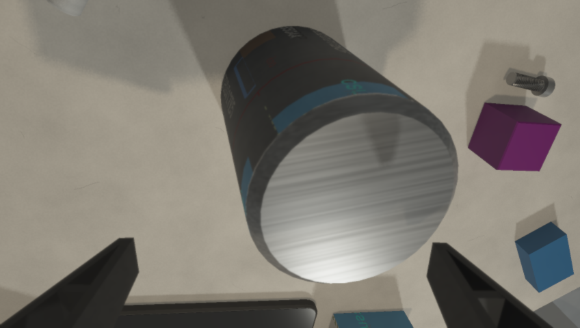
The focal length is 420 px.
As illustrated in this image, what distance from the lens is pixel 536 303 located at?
14.94 inches

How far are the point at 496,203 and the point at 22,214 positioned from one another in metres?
0.30

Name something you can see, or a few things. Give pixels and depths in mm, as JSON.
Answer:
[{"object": "can", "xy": [332, 158], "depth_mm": 127}, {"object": "block", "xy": [513, 137], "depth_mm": 240}, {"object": "bolt", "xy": [532, 83], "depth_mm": 252}]

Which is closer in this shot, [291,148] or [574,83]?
[291,148]

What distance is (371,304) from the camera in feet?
1.08

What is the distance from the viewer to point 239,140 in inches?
6.09

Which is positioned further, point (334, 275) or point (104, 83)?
point (104, 83)

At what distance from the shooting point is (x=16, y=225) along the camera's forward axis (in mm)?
234

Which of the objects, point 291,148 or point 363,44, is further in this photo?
point 363,44

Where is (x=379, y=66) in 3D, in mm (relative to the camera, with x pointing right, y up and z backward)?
(50, 54, -236)

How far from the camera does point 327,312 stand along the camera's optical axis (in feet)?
1.06

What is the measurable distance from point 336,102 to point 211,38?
111 millimetres

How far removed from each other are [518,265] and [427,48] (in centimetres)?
21.5

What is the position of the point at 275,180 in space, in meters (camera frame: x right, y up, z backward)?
(-0.004, -0.005, -0.126)

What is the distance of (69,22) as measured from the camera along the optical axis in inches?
7.56

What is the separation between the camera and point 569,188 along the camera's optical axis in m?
0.32

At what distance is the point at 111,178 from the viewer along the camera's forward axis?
233 millimetres

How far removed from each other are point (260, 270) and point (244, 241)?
2.9 centimetres
